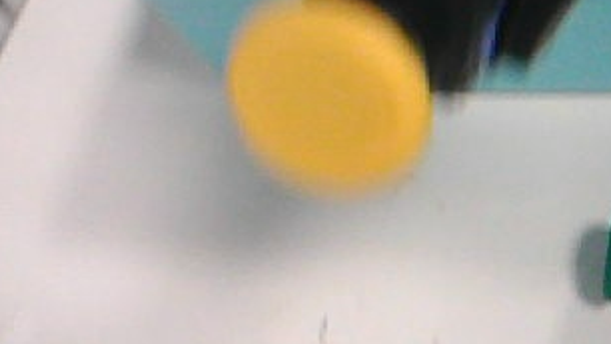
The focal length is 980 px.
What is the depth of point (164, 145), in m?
0.503
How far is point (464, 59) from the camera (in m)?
0.199
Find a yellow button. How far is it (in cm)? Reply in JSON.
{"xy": [326, 79], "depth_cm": 18.6}
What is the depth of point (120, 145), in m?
0.511
